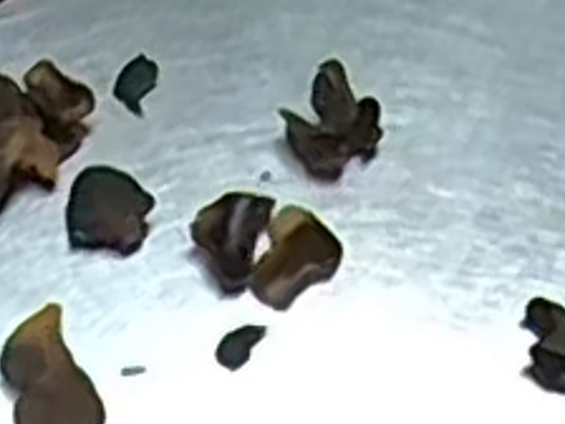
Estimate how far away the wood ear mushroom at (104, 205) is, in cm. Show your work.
Endpoints: (109, 166), (110, 253)
Physical size ≈ 2.8 cm
Size in pixels = √((110 - 109)² + (253 - 166)²) = 87 px
Focal length ≈ 1440 px
Distance from the camera = focal length × physical size / size in pixels = 1440 × 2.8 / 87 = 46.3 cm
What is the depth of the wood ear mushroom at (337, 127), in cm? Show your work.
Endpoints: (311, 84), (377, 152)
Physical size ≈ 3.2 cm
Size in pixels = √((377 - 311)² + (152 - 84)²) = 95 px
Distance from the camera = focal length × physical size / size in pixels = 1440 × 3.2 / 95 = 48.5 cm
